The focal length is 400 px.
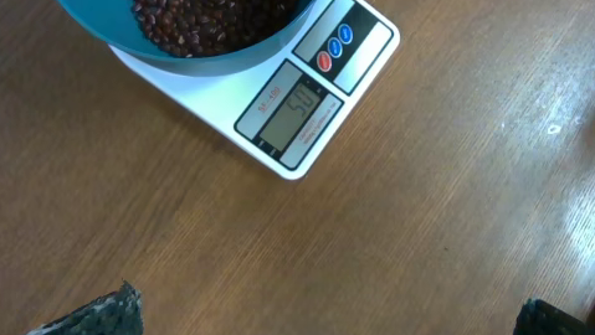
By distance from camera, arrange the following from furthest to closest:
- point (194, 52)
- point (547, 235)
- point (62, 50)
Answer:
point (62, 50)
point (547, 235)
point (194, 52)

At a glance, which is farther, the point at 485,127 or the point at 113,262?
the point at 485,127

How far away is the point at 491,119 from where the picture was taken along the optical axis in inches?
12.80

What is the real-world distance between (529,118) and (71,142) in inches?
14.48

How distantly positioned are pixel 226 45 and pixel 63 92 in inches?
5.49

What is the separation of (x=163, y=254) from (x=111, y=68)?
0.499 feet

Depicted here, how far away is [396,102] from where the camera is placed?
327 millimetres

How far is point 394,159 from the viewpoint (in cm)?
31.8

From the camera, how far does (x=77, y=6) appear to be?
24.1 centimetres

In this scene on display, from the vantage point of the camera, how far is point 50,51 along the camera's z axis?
334mm

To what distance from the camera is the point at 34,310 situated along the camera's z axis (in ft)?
0.974

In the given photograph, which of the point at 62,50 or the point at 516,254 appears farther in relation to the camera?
the point at 62,50

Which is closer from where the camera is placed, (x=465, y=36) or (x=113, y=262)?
(x=113, y=262)

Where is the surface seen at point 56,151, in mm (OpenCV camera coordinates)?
(-180, -11, 319)

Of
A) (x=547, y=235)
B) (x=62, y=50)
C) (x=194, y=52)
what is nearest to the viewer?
(x=194, y=52)

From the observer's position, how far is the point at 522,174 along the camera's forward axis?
31.7 cm

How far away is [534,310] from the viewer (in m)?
0.088

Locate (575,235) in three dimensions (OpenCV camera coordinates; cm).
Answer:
(22.8, 5.5, 30.7)

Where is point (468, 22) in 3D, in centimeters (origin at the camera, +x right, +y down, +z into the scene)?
(15.0, -12.7, 34.2)

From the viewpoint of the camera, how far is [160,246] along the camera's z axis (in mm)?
305

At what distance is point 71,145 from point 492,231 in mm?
332

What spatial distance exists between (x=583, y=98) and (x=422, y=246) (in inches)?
7.72

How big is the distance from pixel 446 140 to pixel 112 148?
262mm
